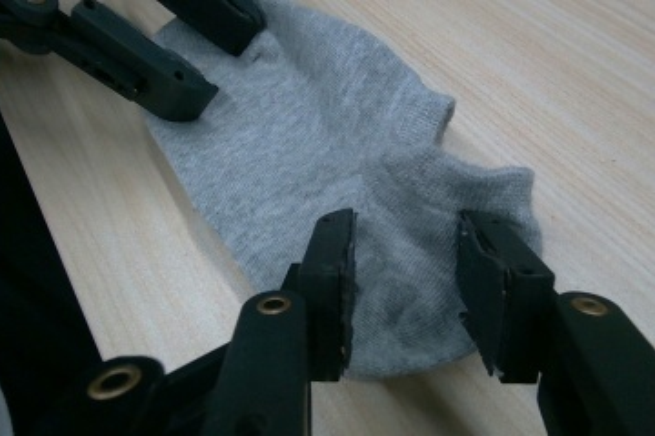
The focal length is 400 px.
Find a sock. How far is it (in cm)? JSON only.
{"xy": [310, 142], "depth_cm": 12.8}
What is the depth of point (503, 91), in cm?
14.7
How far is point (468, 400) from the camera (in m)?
0.103
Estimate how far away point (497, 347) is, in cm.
7.2
